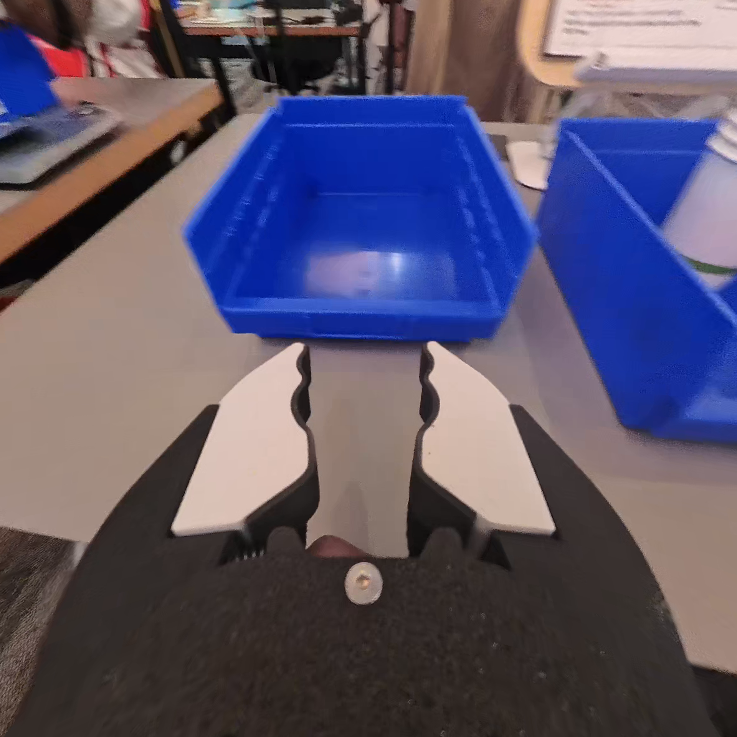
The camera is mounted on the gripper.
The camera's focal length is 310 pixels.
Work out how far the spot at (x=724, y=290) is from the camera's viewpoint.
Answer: 30.1cm or so.
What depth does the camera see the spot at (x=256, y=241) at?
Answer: Around 27.4cm.
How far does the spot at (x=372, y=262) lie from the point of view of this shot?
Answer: About 33.4cm.
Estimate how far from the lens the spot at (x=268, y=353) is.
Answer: The depth is 26.3cm.
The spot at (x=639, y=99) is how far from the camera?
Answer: Looks like 69.1cm.
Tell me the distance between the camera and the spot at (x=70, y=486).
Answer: It's about 20.0cm away.
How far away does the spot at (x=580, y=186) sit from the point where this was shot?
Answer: The depth is 26.2cm.
